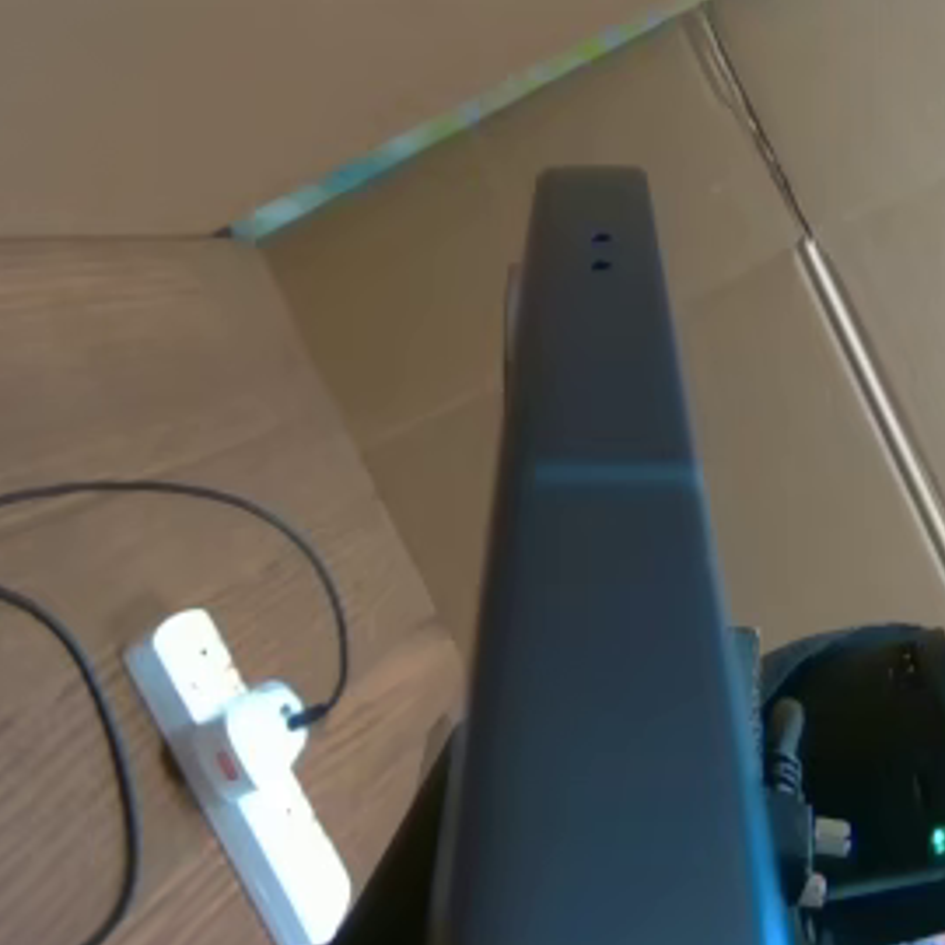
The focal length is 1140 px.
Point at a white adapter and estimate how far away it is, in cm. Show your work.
Position in the image: (222, 722)
Edges: (203, 804), (299, 753)
Apparent size = √((299 − 203)² + (804 − 753)²) = 109 px
Physical size ≈ 6.1 cm
Depth = focal length × physical size ÷ apparent size = 1140 × 6.1 ÷ 109 = 63.8 cm
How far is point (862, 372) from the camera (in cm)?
94.4
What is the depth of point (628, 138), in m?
0.95
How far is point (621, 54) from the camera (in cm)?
94.7
